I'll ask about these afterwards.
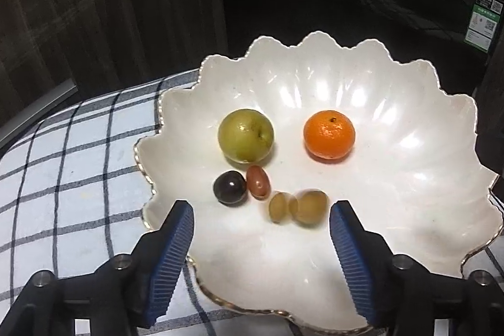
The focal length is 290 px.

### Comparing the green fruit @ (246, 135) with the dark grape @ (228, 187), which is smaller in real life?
dark grape

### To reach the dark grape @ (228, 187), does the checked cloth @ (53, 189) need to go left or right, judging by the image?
right

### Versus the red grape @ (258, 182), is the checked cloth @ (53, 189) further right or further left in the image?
left

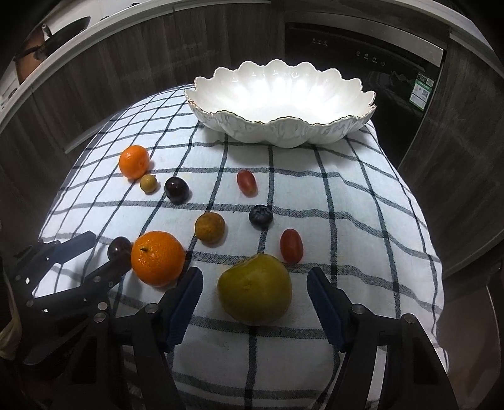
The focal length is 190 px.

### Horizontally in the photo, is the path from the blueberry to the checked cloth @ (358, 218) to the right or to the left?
right

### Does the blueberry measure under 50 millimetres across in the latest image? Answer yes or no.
Yes.

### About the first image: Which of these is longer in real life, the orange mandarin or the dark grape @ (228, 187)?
orange mandarin

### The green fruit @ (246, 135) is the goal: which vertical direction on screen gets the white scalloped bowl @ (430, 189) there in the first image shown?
up

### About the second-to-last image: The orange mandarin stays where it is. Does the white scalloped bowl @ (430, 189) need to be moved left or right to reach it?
left

